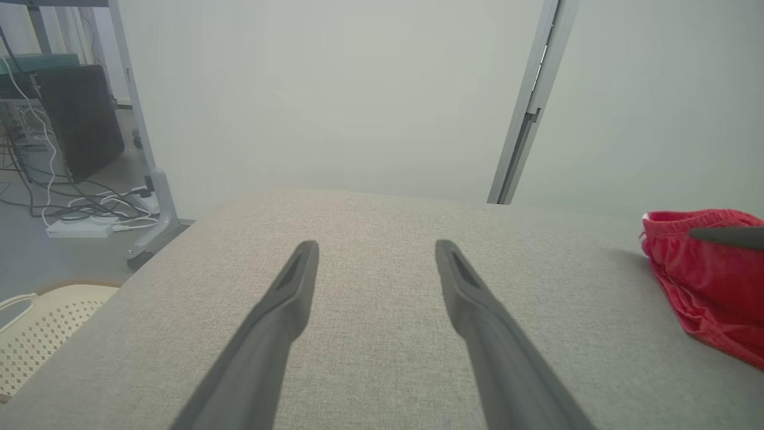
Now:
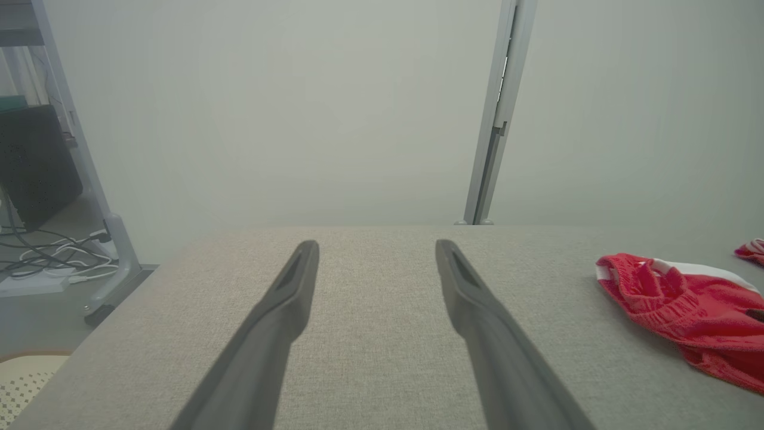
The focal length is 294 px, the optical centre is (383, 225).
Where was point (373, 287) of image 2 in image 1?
[400, 241]
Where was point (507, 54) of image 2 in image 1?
[547, 42]
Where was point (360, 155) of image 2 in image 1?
[392, 132]
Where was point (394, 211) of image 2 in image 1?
[419, 189]
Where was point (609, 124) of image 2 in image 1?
[644, 121]
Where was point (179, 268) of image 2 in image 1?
[228, 211]
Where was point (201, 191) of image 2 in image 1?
[240, 154]
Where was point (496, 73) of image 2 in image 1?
[535, 60]
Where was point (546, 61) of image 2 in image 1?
[586, 52]
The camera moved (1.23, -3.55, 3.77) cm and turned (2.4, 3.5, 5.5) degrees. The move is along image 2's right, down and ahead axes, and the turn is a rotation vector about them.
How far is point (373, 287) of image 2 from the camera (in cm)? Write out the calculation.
Same point in image 1: (400, 241)
Lens distortion: small
With the camera's turn undone = (400, 241) rotated by (-2.4, -3.5, -5.5) degrees = (384, 252)
Shift in y = 252 - 287 = -35 px
Pixels from centre = 252 - 225 = 27 px
Depth = (focal length × move down - pixels from centre × move ahead) / shift = (294 × (-3.55) - 27 × 3.77) / (-35) = (-1043.7 - 101.79) / (-35) = -1145.49 / (-35) = 32.7 cm
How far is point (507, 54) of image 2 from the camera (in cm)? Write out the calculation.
Same point in image 1: (547, 42)
Lens distortion: small
With the camera's turn undone = (547, 42) rotated by (-2.4, -3.5, -5.5) degrees = (504, 51)
Shift in x = 504 - 507 = -3 px, too small to triangulate
Depth by eye ≈ 66.7 cm
